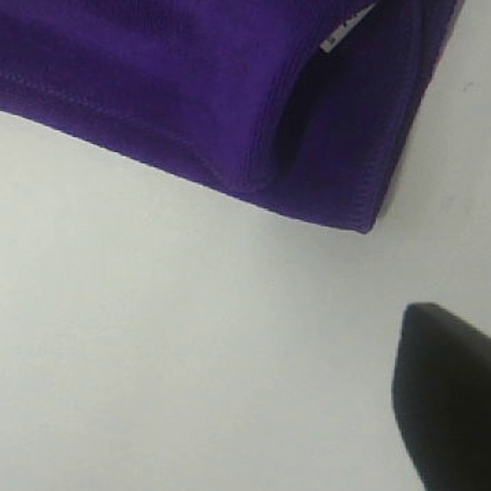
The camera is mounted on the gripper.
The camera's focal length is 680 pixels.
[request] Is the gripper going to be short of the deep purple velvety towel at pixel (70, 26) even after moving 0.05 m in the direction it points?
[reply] yep
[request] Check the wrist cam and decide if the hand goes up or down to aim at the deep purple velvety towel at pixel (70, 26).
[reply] up
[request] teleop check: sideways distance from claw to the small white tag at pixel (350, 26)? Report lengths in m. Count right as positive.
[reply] 0.059
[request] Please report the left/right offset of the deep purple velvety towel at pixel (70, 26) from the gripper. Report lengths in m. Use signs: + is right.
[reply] -0.029
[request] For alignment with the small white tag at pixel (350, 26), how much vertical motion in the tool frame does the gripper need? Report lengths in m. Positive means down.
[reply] -0.041
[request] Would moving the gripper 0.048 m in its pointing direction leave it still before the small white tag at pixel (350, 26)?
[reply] yep
